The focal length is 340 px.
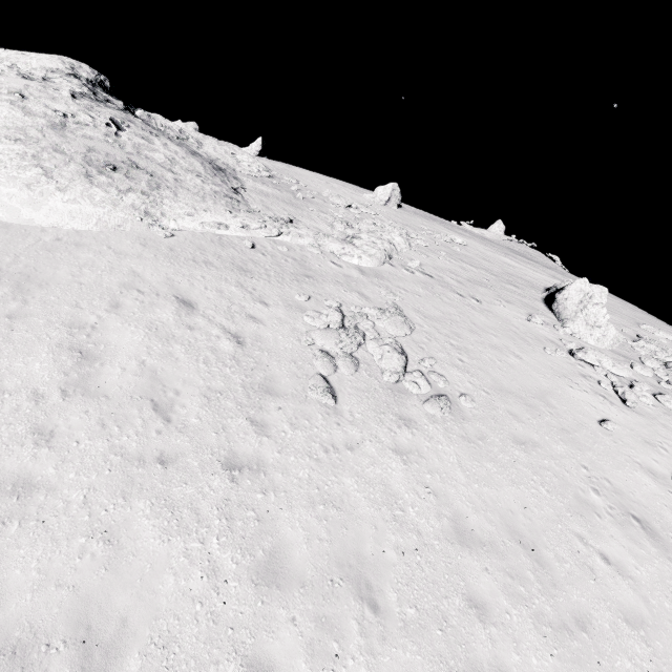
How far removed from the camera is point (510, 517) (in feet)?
27.1

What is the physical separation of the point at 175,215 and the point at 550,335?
1906cm

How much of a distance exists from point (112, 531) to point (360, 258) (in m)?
15.0

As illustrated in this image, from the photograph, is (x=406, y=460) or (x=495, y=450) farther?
(x=495, y=450)

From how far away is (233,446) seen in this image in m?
7.62

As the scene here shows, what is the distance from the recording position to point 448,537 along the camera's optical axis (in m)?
7.45

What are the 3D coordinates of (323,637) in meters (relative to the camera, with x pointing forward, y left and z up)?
(5.57, 0.20, -5.00)

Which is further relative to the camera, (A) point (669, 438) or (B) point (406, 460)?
(A) point (669, 438)

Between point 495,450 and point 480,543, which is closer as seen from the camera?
point 480,543

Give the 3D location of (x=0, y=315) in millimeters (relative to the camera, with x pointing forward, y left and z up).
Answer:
(8516, 8502, 519)

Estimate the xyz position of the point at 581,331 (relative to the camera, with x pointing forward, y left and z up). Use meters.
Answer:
(17.84, -13.02, 0.25)

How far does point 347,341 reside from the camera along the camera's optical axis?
1144 cm

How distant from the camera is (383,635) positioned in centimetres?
582

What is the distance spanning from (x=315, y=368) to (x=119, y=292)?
21.5 ft

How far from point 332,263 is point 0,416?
13.2 m

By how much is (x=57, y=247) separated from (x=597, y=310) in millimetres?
23669

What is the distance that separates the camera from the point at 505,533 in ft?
25.9

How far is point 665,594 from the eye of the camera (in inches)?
310

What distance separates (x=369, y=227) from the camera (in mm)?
23406

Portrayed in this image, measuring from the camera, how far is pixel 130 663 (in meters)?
4.77

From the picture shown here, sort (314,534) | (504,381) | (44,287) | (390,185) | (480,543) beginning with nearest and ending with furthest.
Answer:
(314,534) < (480,543) < (44,287) < (504,381) < (390,185)

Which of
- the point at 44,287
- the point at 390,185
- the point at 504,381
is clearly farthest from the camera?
the point at 390,185

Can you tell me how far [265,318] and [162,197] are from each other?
28.8ft
